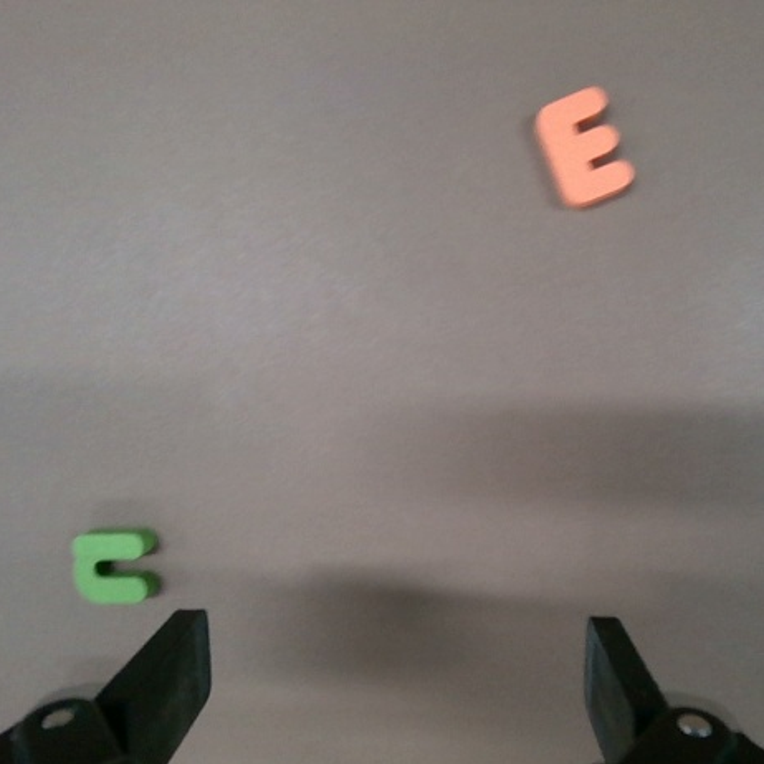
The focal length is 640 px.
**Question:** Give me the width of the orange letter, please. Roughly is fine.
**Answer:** about 23 mm

